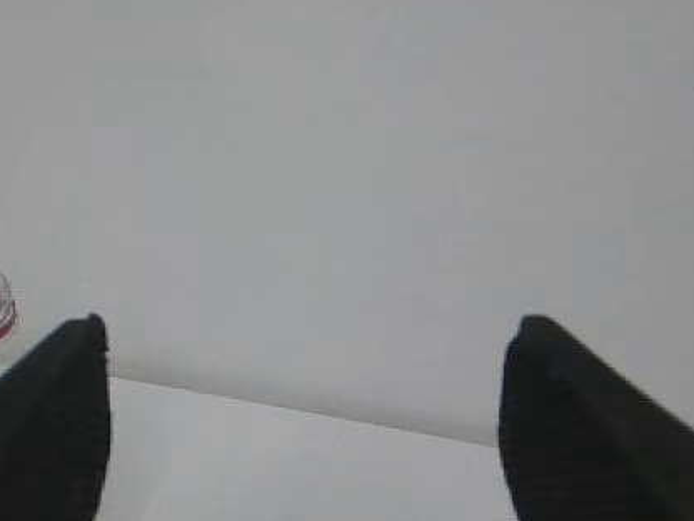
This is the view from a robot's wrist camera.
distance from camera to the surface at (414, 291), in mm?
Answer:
About 535 mm.
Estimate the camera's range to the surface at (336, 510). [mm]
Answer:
About 513 mm.
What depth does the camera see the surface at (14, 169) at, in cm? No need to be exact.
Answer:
About 53 cm.
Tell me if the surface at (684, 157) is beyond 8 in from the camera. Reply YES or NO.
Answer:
YES.
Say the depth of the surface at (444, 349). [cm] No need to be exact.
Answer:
About 56 cm.
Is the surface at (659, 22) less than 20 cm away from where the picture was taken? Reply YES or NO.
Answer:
NO.
